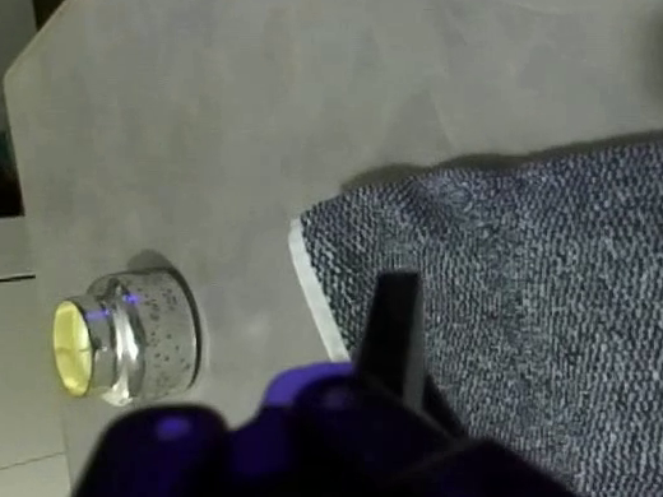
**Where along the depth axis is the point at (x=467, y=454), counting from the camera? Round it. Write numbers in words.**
Ten centimetres.

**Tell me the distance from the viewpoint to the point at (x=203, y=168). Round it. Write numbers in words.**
Fifty-seven centimetres.

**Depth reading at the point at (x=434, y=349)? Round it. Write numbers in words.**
Forty-one centimetres.

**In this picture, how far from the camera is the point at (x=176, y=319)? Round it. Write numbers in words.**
Fifty-nine centimetres.

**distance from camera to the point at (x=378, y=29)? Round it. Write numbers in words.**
Forty-two centimetres.

